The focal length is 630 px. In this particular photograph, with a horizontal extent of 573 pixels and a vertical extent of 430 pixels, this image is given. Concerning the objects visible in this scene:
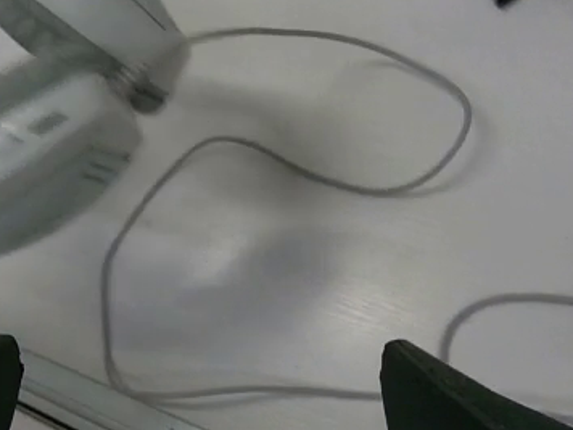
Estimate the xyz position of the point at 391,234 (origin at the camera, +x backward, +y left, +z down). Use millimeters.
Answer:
(-403, -65, 13)

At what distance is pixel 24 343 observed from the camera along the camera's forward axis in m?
0.470

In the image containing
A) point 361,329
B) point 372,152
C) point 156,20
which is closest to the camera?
point 156,20

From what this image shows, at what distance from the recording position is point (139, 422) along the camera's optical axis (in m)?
0.421

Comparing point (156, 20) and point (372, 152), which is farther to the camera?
point (372, 152)

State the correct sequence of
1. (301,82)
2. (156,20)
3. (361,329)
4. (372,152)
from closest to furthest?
1. (156,20)
2. (361,329)
3. (372,152)
4. (301,82)

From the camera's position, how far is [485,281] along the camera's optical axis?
37.7 cm

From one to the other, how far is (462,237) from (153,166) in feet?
0.749

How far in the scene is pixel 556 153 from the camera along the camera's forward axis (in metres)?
0.385

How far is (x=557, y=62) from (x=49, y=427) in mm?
414

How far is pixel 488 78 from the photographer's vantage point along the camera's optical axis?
41.2 cm

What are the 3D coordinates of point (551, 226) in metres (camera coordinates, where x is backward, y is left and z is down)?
(-0.374, -0.149, 0.007)

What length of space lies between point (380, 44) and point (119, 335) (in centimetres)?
27.2

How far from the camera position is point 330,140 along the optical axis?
43.4 centimetres

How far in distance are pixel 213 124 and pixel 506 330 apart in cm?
24.4

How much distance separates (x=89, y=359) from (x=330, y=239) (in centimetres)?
19.8

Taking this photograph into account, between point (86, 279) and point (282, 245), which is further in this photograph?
point (86, 279)

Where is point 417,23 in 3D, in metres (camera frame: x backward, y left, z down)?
(-0.438, -0.085, -0.125)

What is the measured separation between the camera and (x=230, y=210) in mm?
444

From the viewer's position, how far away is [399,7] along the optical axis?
1.465 feet

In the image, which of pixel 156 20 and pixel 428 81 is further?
pixel 428 81

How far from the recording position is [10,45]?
565 millimetres

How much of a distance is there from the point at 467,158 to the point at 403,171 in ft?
0.127
